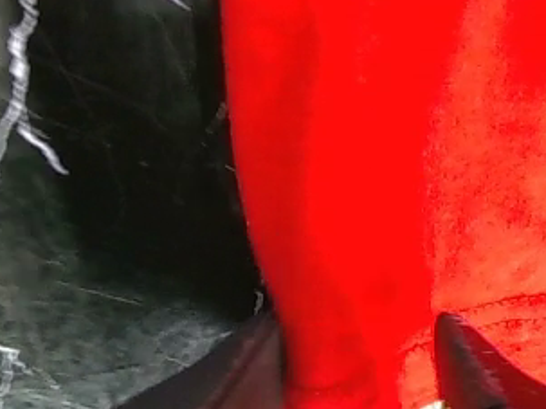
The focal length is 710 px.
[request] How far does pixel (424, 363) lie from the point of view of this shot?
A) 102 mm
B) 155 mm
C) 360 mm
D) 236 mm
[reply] B)
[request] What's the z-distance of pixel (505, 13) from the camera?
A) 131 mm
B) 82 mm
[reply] A)
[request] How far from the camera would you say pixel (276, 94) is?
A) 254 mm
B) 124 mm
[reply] B)
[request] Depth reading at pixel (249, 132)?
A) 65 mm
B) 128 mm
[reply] B)
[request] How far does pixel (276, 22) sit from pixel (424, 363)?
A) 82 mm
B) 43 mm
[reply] A)
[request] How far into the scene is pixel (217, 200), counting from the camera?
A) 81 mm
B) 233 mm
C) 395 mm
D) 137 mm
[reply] D)
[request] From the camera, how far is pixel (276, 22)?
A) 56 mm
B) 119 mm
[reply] B)
